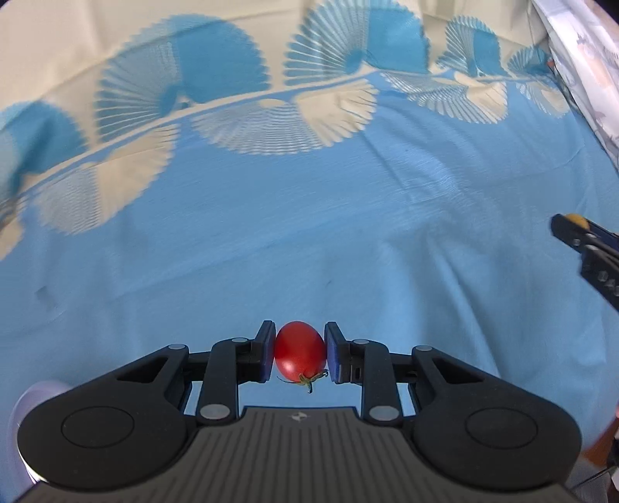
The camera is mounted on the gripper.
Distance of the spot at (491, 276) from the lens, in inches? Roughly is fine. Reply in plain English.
The estimated depth of the spot at (491, 276) from the camera is 9 inches.
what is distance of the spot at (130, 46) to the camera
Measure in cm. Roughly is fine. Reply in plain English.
The z-distance from the camera to the spot at (130, 46) is 26 centimetres.
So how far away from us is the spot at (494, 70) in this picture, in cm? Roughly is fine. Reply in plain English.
The camera sees the spot at (494, 70) at a depth of 44 centimetres.
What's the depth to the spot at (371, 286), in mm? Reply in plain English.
In camera coordinates, the spot at (371, 286) has a depth of 238 millimetres.
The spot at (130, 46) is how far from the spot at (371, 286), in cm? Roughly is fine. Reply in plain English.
The actual distance between the spot at (371, 286) and the spot at (130, 46) is close to 42 centimetres.
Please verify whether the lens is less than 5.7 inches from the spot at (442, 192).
no
